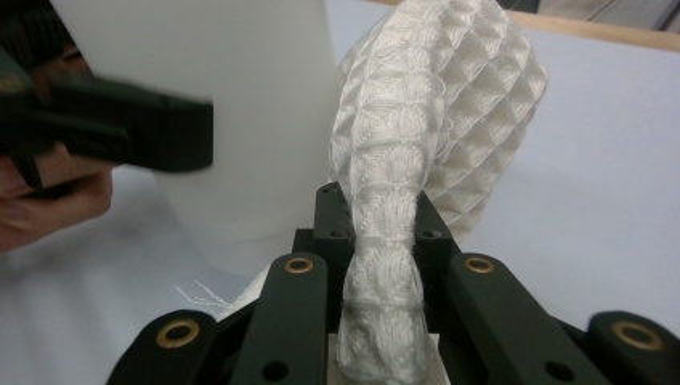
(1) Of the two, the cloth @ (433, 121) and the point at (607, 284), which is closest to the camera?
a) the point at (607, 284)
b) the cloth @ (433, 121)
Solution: b
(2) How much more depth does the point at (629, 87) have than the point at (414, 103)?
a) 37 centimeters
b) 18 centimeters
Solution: b
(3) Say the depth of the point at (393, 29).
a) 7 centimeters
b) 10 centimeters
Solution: b
